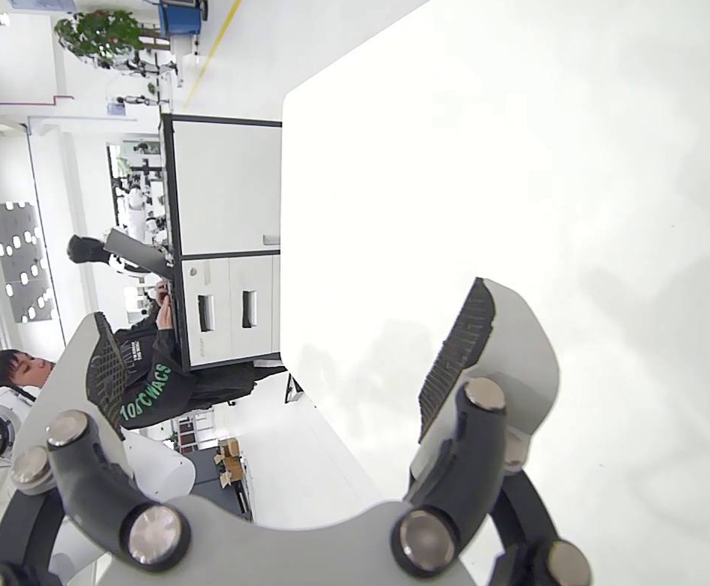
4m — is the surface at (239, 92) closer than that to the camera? Yes.
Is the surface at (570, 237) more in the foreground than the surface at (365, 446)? Yes.
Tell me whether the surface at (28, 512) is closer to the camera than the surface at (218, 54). Yes.
